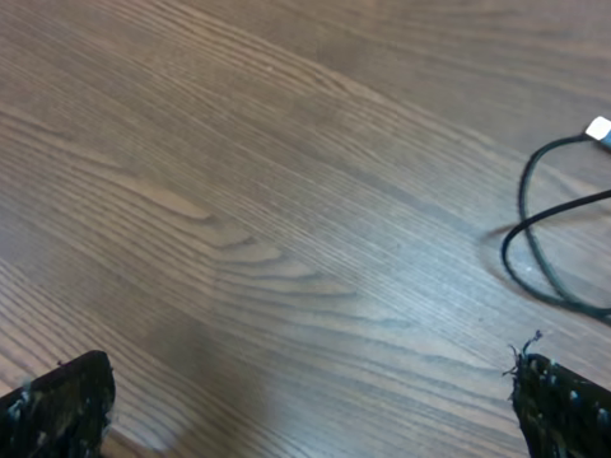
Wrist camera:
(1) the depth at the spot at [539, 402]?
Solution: 0.083 m
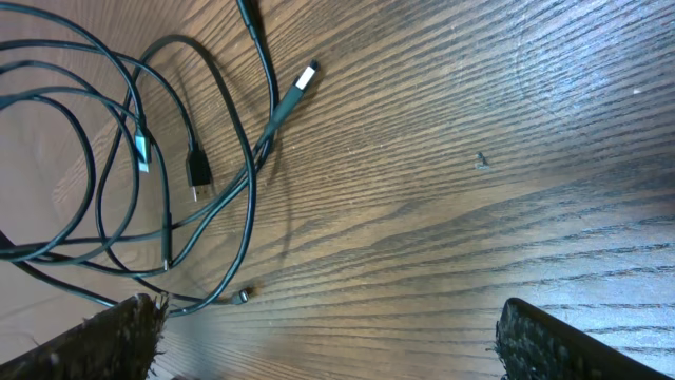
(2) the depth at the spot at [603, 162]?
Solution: 0.114 m
